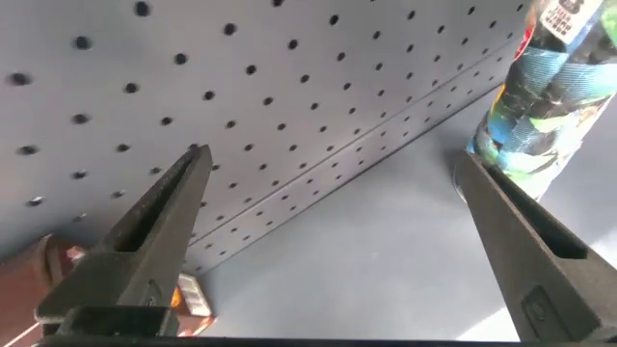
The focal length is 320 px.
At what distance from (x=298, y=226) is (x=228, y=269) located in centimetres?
7.5

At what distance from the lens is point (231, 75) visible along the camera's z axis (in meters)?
0.157

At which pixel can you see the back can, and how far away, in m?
(550, 97), 0.144 m

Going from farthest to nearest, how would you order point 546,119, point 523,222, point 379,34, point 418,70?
point 418,70 > point 379,34 > point 546,119 > point 523,222

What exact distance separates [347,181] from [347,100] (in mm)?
103

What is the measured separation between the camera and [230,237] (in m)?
0.268

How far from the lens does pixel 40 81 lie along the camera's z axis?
0.383 feet

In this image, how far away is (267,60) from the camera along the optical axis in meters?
0.161

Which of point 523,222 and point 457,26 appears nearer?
point 523,222

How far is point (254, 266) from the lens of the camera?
0.283m

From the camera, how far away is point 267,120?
0.192 m

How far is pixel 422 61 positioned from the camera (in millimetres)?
225

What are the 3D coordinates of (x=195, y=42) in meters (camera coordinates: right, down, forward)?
(-0.049, -0.058, 0.135)

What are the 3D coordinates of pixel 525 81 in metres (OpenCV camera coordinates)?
(0.103, -0.045, 0.148)

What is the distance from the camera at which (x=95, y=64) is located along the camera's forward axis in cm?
12.2

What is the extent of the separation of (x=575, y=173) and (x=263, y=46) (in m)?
0.276

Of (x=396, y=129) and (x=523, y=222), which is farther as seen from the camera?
(x=396, y=129)

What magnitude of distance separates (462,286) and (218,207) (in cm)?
19.4
